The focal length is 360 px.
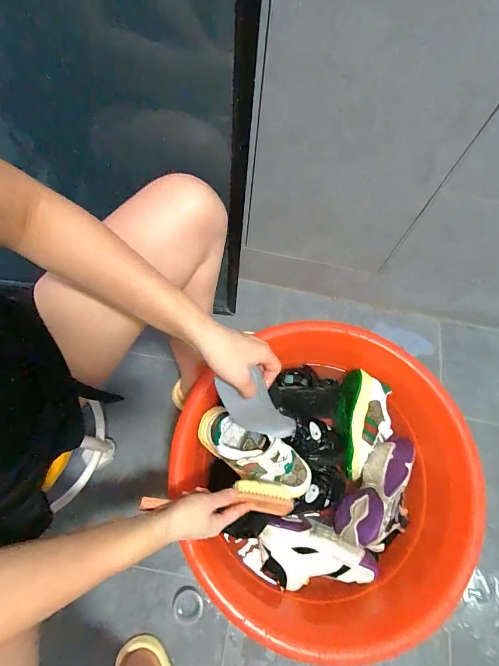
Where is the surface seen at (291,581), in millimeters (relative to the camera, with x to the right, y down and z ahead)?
(72, 422, 618)

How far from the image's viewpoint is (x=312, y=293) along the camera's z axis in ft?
3.013

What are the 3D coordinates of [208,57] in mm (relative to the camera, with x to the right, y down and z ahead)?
(-48, -325, 428)

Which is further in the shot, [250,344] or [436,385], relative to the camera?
[436,385]

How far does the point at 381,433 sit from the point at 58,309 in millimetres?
600

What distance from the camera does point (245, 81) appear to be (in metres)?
0.438

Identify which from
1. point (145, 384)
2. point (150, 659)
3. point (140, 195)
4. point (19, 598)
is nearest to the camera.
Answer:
point (19, 598)

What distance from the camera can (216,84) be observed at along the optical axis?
1.495 ft

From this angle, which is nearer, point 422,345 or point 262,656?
point 262,656

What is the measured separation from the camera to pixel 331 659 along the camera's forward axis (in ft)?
1.641

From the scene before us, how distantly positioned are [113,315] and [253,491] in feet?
1.078

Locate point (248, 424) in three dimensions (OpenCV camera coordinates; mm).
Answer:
(-2, 132, 521)

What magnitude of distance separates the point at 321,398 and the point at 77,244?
1.662 feet

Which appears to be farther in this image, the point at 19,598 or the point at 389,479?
the point at 389,479

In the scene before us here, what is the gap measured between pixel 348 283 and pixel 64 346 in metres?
0.622

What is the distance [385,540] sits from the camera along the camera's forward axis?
64.4 centimetres

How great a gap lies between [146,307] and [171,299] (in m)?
0.031

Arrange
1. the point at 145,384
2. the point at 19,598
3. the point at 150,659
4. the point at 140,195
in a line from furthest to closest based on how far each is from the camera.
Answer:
the point at 145,384
the point at 150,659
the point at 140,195
the point at 19,598

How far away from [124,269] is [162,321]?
0.066m

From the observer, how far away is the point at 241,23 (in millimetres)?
382

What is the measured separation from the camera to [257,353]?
0.425m

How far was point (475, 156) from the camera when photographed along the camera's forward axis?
0.514 m

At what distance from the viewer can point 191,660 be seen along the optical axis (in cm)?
61.6
